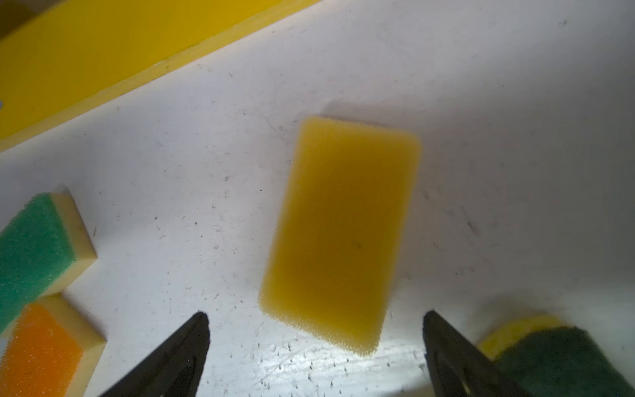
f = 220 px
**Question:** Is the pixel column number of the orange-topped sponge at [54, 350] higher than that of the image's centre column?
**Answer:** No.

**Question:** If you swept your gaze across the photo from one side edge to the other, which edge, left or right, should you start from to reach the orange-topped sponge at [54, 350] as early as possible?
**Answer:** Left.

